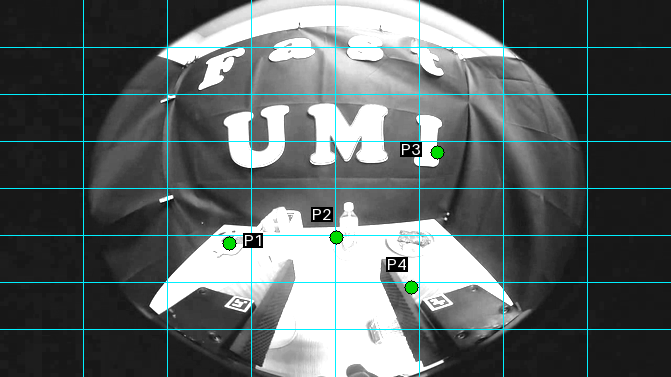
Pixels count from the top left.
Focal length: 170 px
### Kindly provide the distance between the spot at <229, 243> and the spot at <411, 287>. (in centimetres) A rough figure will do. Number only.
79

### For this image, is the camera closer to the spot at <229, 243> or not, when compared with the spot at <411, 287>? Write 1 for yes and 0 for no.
0

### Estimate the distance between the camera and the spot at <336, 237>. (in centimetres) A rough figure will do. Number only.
72

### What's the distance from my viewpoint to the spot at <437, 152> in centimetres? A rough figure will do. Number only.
73

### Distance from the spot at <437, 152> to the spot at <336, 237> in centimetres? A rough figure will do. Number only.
67

